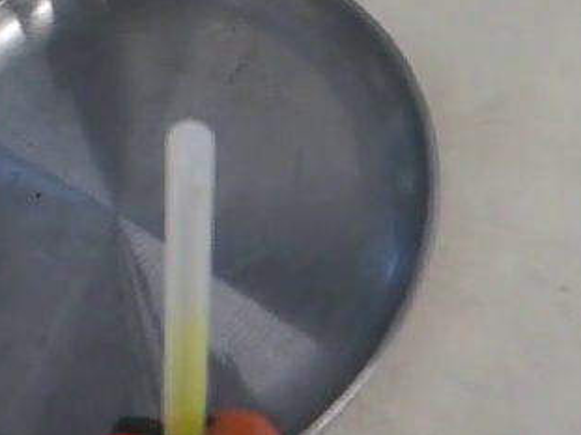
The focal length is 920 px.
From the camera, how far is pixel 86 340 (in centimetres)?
35.1

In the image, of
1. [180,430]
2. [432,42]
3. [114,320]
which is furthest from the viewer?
[432,42]

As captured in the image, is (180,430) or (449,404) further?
(449,404)

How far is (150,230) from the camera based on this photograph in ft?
1.211

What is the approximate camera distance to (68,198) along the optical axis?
0.383 m

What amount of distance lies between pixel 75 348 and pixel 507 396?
15.9 cm

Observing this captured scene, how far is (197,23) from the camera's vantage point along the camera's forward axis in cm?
40.8

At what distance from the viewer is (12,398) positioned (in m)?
0.345

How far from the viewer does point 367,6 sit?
1.309 feet

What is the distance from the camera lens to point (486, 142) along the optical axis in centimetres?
35.8

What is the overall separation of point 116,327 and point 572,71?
19.9 centimetres

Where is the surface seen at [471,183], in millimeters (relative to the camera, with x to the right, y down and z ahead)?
(66, -12, 352)

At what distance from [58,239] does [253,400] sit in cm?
11.2

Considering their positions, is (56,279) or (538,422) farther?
(56,279)

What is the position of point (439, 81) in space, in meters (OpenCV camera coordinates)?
(0.058, -0.054, 0.375)

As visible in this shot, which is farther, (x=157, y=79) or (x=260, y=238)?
(x=157, y=79)

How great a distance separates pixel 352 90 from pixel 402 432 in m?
0.136

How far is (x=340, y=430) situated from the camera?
31.9 centimetres

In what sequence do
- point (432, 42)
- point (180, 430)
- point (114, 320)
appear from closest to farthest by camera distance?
point (180, 430) < point (114, 320) < point (432, 42)

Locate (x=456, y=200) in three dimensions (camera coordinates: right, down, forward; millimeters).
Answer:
(61, -6, 350)

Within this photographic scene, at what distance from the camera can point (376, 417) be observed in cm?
31.8

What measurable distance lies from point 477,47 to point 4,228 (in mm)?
207

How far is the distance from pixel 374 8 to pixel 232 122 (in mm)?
78
